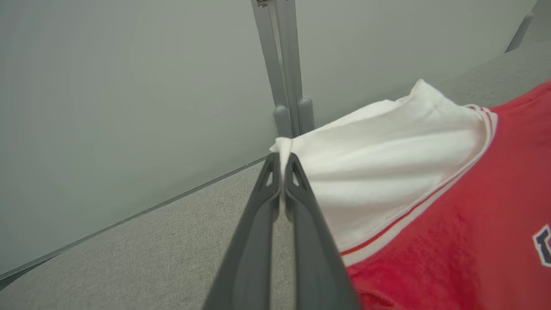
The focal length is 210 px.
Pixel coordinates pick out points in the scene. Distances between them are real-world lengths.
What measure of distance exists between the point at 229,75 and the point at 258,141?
219mm

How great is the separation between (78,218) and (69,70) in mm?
424

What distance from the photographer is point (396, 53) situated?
58.0cm

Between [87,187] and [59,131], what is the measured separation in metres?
0.167

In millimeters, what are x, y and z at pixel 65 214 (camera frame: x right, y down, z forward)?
(-540, 171, 521)

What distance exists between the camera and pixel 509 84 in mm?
308

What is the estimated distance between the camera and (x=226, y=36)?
39.8 centimetres

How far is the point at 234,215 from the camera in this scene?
0.746 feet

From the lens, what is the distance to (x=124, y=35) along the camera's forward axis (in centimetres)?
33.7

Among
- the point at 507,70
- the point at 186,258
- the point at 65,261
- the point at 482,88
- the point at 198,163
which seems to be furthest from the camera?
the point at 198,163

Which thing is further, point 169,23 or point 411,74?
point 411,74

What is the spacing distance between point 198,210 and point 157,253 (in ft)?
0.188

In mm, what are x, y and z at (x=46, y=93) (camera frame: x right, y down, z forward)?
(-394, -94, 344)

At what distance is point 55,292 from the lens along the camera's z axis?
0.203 m

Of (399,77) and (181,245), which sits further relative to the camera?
(399,77)

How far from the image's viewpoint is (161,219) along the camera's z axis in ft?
0.811

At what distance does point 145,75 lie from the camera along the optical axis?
38.9cm
